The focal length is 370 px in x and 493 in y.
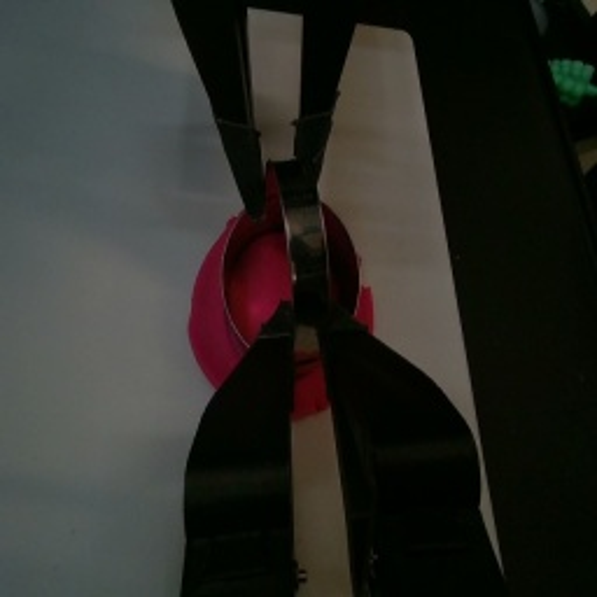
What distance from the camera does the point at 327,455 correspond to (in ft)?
0.454

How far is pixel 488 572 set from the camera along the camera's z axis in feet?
0.212

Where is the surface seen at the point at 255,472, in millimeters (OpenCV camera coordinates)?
(-9, 25, 72)

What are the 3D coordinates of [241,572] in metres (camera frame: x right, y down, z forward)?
(-0.011, 0.037, 0.066)

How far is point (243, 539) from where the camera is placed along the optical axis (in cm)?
7.0

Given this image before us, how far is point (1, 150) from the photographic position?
0.142 metres

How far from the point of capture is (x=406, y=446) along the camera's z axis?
0.246 ft

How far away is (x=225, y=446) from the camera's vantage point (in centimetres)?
7.8

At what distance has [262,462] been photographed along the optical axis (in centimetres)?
7.4

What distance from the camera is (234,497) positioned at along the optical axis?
7.0 centimetres

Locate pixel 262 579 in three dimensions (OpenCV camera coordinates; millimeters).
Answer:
(-7, 37, 65)

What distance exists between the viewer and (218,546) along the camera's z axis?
6.9 centimetres
